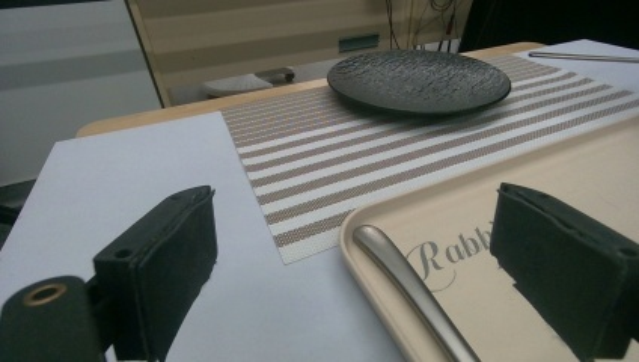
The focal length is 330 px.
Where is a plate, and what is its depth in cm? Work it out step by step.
Pixel: (433, 83)
Edges: (329, 73), (507, 91)
Apparent size = sqrt((507 - 329)**2 + (91 - 73)**2) = 179 px
Real size ~ 19.9 cm
Depth = focal length * real size / apparent size = 330 * 19.9 / 179 = 36.7 cm
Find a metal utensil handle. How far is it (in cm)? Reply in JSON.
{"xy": [371, 239], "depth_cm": 19.9}
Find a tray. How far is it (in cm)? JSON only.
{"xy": [583, 169], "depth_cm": 25.8}
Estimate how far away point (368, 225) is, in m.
0.210
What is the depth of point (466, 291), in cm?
17.4
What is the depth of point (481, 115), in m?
0.344
